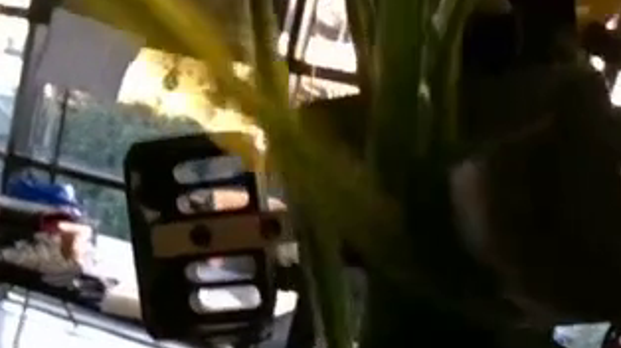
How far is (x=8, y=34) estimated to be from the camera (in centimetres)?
390.0

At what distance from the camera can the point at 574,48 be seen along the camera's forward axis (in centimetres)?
17.6

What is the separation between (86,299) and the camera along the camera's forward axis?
200.1 cm

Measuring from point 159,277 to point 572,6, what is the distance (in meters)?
0.136

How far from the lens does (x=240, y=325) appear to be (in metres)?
0.181

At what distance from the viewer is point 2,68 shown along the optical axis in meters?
3.916

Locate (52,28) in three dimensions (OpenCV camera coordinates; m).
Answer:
(-1.225, -0.694, 3.351)

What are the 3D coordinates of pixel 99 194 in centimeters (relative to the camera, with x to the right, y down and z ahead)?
(-120.4, 12.9, 393.9)

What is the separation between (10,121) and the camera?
3.922 m

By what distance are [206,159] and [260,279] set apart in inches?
1.43

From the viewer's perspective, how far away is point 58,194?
289.1 cm

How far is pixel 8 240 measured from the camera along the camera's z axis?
233.8 cm

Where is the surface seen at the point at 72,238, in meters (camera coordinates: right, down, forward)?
(-0.841, 0.236, 2.429)

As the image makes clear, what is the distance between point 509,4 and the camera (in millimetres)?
175
